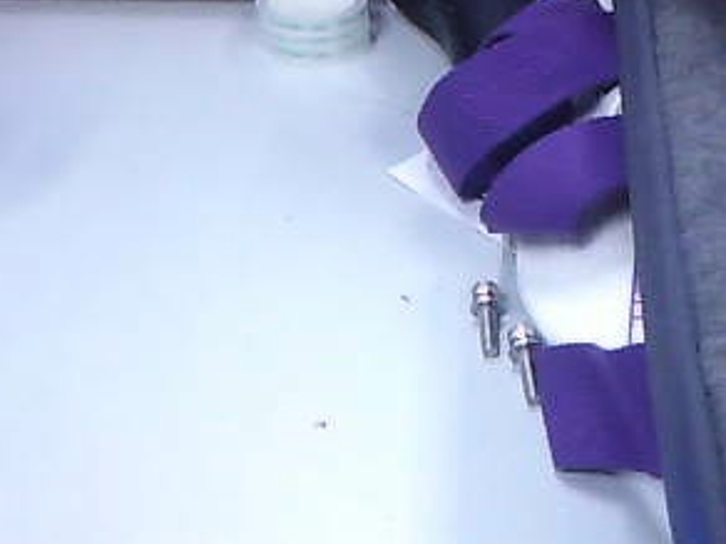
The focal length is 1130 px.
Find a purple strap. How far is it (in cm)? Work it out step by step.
Position in the image: (592, 388)
Opposite edges: (597, 346), (597, 470)
Span in the image = 470 - 346 = 124 px
Physical span ≈ 3.1 cm
Distance = focal length · physical span / span in the image = 1130 · 3.1 / 124 = 28.2 cm
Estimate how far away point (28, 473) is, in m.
0.284
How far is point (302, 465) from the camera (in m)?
0.287
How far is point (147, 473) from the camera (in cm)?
28.5
